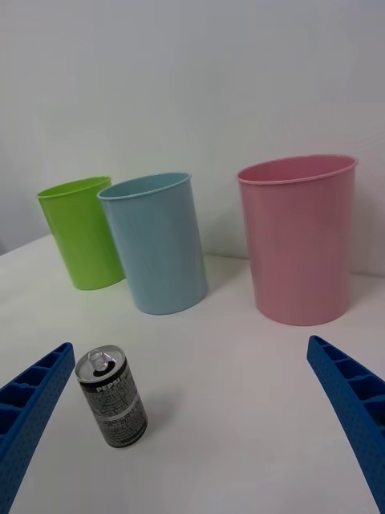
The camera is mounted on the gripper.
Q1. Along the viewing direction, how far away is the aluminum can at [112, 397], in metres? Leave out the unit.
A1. 0.32

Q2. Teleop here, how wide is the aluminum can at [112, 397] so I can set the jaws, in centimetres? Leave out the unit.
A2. 5

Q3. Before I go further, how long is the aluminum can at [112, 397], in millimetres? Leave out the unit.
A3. 115

